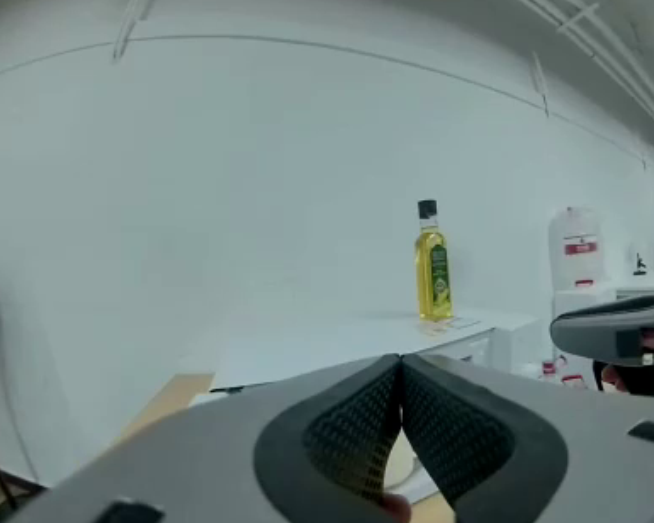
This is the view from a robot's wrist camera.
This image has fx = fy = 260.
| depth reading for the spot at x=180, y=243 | 0.875 m |
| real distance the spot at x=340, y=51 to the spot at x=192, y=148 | 0.785 m |
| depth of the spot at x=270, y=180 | 0.924 m |
